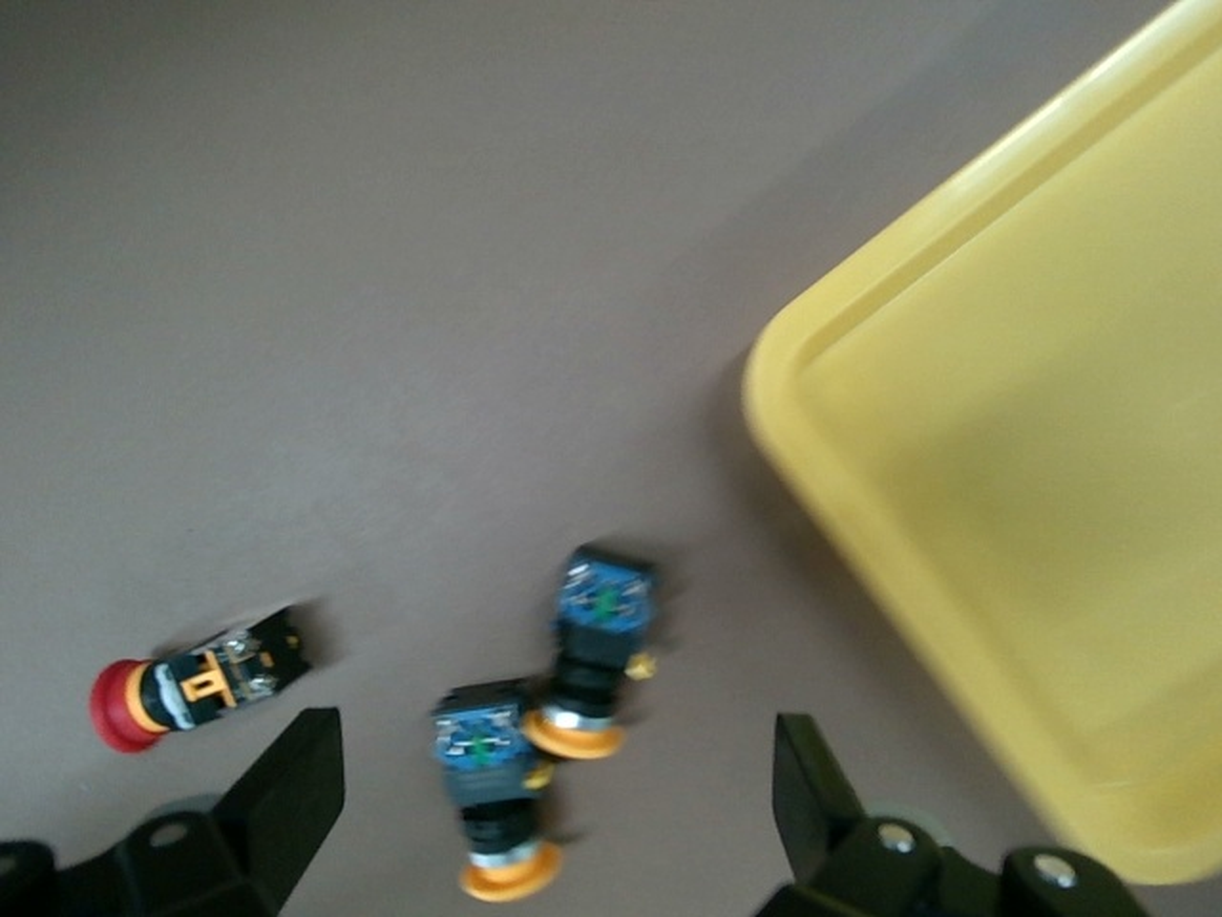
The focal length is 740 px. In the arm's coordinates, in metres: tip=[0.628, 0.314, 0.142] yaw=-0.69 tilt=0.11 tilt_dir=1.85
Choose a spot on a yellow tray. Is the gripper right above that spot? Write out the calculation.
Yellow tray: at (986, 400)
Going straight down, the gripper lands at: (612, 600)
Gap right in the picture ≈ 0.147 m
Gap up in the picture ≈ 0.075 m
Picture right, in the arm's axes = (cos(yaw), sin(yaw)) = (cos(-0.69), sin(-0.69)) = (0.771, -0.637)
Picture up, in the arm's axes = (-sin(yaw), cos(yaw)) = (0.637, 0.771)
Move = gap right × picture right + gap up × picture up = 0.147 × (0.771, -0.637) + 0.075 × (0.637, 0.771) = (0.161, -0.036) m
Goal = tip + move = (0.628, 0.314) + (0.161, -0.036) = (0.789, 0.278) m
Distance to move = √(0.161² + (-0.036)²) = 0.165 m
Lined up (within 0.02 m)? 0.165 ≥ 0.02, so no
